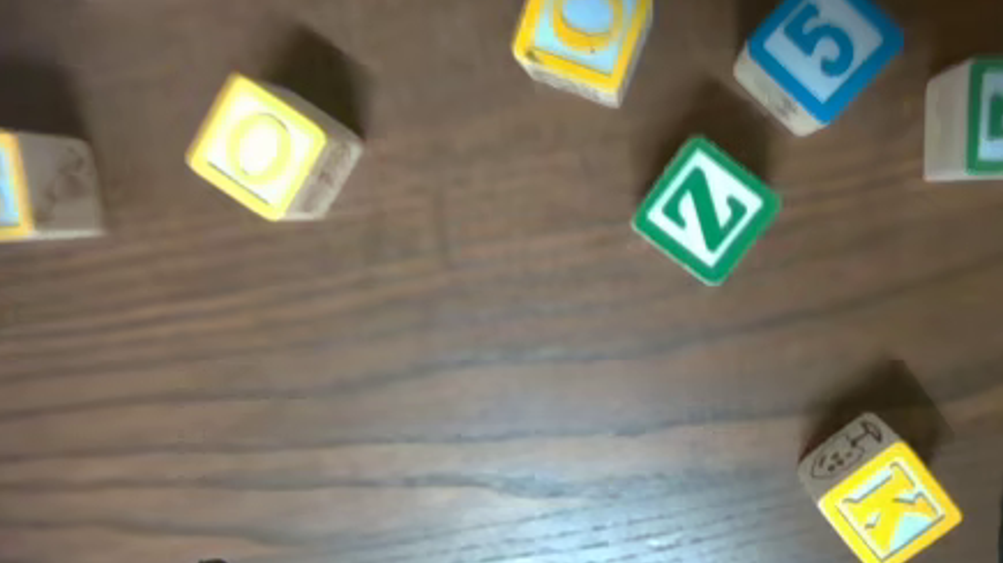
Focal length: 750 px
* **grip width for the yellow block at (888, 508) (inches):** 1.2
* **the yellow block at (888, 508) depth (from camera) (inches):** 8.3
